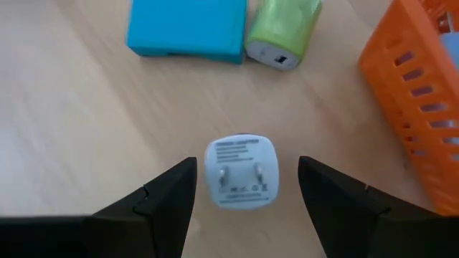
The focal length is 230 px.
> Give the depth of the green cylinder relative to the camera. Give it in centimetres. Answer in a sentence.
The distance between the lens and the green cylinder is 10.4 centimetres.
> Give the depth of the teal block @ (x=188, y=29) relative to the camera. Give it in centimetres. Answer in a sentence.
The distance between the lens and the teal block @ (x=188, y=29) is 12.1 centimetres.
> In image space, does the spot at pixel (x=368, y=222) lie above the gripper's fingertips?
No.
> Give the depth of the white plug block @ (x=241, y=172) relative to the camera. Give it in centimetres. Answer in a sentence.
The distance between the lens and the white plug block @ (x=241, y=172) is 9.5 centimetres.
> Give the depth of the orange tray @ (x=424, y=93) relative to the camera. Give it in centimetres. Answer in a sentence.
The distance between the lens and the orange tray is 8.8 centimetres.
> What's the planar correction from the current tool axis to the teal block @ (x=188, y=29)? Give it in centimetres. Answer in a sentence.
Aligning the claw with the teal block @ (x=188, y=29) in the gripper's own frame takes 3.2 centimetres to the left and 6.1 centimetres up.
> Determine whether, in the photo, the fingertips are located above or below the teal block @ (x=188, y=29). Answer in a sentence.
The fingertips appear below the teal block @ (x=188, y=29) in the photo.
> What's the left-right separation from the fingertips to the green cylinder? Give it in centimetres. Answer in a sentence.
The lateral move that lines the hand up with the green cylinder is 1.4 centimetres to the right.
